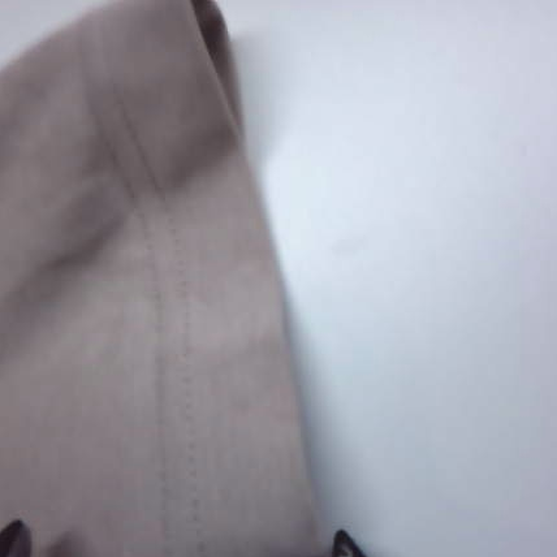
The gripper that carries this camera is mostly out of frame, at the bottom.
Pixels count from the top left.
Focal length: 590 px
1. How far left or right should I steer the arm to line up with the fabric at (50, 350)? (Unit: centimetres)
3 cm left
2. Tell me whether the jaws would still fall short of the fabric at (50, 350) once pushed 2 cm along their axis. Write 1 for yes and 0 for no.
1
